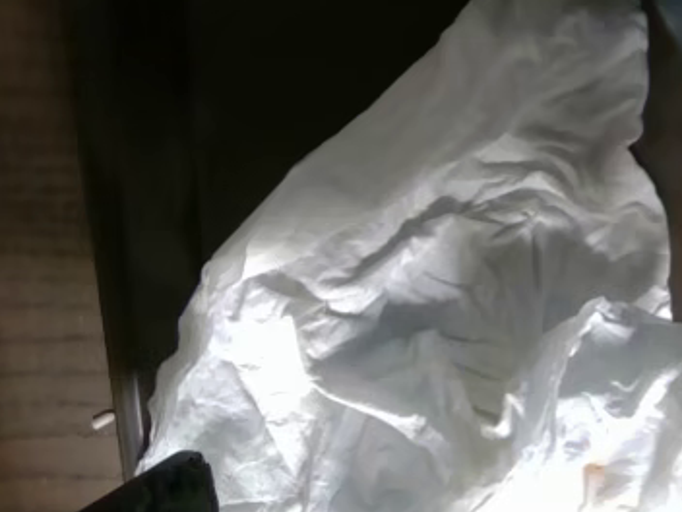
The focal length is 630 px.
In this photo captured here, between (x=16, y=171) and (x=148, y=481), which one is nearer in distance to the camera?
(x=148, y=481)

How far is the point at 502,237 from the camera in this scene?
0.381 ft

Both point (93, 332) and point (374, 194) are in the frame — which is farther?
point (93, 332)

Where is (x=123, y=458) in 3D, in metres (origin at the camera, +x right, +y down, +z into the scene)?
(-0.043, 0.041, 0.136)

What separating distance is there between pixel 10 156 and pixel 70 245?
1.7cm

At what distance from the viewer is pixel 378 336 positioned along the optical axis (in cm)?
11.8

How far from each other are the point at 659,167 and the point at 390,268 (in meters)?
0.060

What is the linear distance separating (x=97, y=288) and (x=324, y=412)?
1.85 inches

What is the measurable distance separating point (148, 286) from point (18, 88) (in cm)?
3.8

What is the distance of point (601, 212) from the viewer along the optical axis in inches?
4.49

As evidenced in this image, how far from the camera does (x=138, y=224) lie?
0.394ft

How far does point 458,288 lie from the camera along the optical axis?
0.118 meters

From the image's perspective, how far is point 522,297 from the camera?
115mm

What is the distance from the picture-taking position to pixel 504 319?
0.378 ft

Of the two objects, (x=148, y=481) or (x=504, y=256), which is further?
(x=504, y=256)

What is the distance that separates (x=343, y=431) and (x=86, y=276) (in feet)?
0.179

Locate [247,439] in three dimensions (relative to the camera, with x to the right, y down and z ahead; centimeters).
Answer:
(-1.7, 3.4, 12.1)

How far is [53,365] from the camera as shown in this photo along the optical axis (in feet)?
0.422

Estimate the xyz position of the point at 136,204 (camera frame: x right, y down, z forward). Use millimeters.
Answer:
(-35, -9, 119)

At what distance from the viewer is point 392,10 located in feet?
0.360
